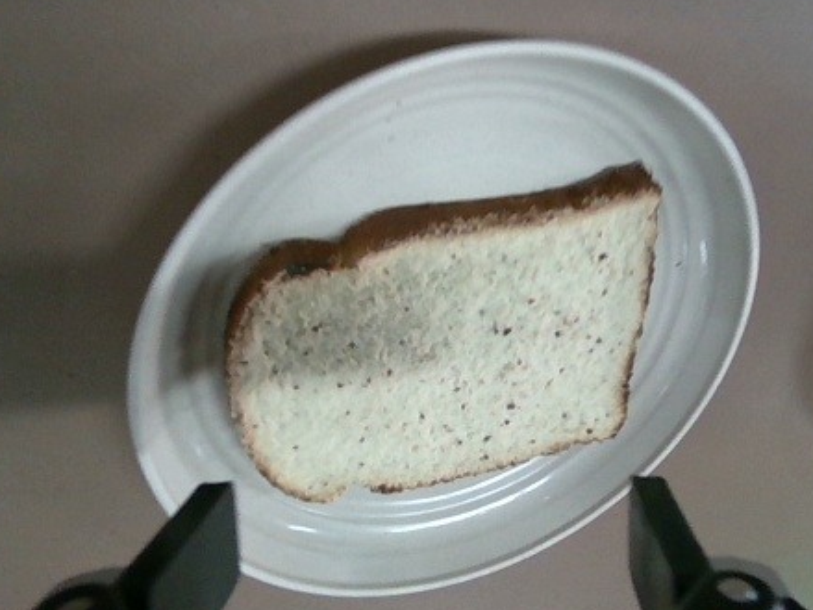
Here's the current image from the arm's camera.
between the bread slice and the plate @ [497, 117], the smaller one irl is the bread slice.
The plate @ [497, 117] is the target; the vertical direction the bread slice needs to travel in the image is up.
